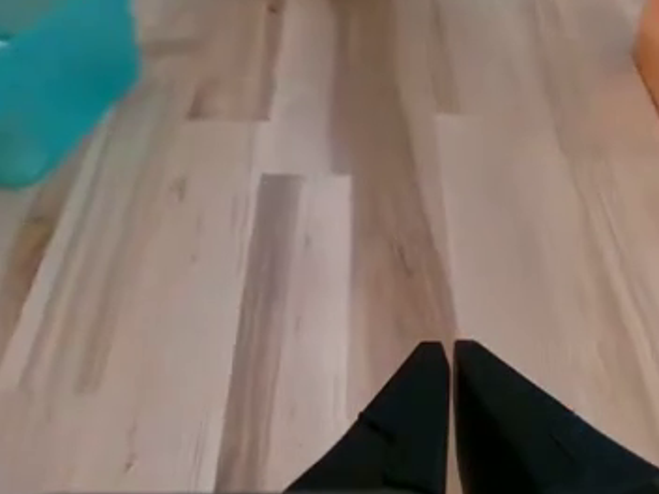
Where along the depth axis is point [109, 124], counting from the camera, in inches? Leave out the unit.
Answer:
13.0
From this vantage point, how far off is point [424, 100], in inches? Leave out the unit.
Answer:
13.2
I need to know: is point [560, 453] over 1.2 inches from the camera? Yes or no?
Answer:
yes
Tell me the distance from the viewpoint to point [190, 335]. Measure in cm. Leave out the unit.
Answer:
24.8
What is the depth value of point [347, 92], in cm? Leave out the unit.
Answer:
34.1
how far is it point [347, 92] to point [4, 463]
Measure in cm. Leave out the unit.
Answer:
23.6
